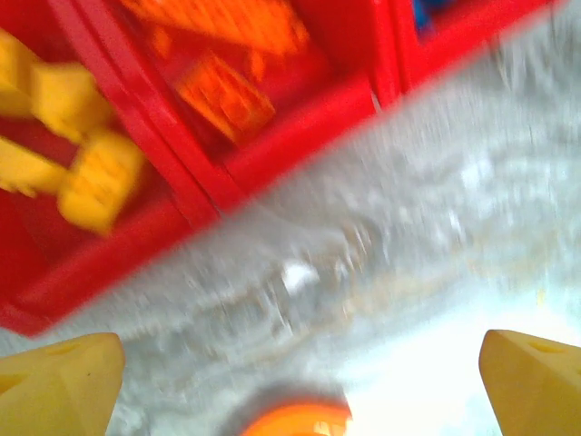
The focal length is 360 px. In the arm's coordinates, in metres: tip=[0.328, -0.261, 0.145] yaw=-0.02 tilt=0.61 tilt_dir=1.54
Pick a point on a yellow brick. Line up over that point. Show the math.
Yellow brick: at (69, 104)
Where the gripper would land: (298, 309)
Error right in the image ≈ -0.129 m
Error up in the image ≈ 0.115 m
Image right, in the arm's axes = (cos(yaw), sin(yaw)) = (cos(-0.02), sin(-0.02)) = (1.000, -0.020)
Image up, in the arm's axes = (-sin(yaw), cos(yaw)) = (0.020, 1.000)
Move = error right × image right + error up × image up = -0.129 × (1.000, -0.020) + 0.115 × (0.020, 1.000) = (-0.127, 0.118) m
New position = tip + move = (0.328, -0.261) + (-0.127, 0.118) = (0.201, -0.143) m
Length of the move = √((-0.127)² + 0.118²) = 0.173 m
Lined up to begin with (within 0.02 m)? 0.173 ≥ 0.02, so no
